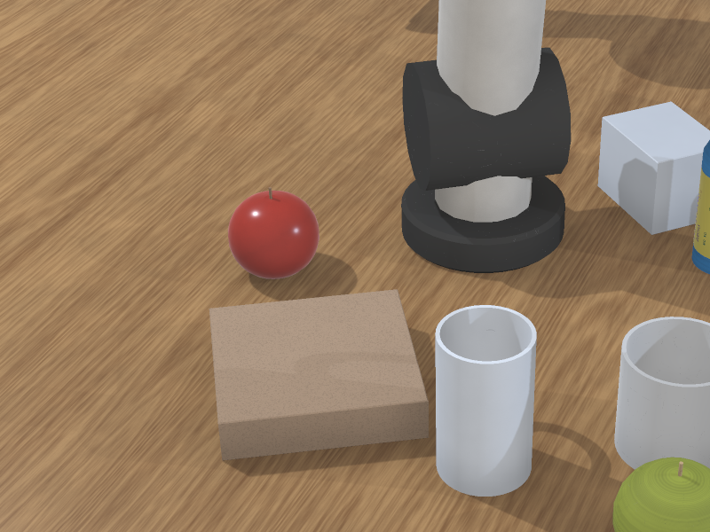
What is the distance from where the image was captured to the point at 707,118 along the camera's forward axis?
4.802ft

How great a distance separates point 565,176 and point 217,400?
0.476 meters

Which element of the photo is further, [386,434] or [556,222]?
[556,222]

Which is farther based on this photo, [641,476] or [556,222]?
[556,222]

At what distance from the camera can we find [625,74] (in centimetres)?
155.5

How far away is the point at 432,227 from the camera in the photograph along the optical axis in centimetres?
124.1

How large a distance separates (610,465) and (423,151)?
32.2 cm

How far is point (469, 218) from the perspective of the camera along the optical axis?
1246 millimetres

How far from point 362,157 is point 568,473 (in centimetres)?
49.2

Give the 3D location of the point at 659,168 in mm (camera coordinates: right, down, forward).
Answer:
(261, -83, 1247)

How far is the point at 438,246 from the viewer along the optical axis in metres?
1.238

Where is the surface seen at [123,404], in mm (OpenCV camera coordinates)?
(-176, 106, 1108)

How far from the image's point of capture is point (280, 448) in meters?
1.049

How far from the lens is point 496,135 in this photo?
1187 millimetres

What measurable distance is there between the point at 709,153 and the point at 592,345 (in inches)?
7.34

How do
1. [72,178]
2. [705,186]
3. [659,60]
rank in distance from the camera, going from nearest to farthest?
[705,186], [72,178], [659,60]

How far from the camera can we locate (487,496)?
1.007 m
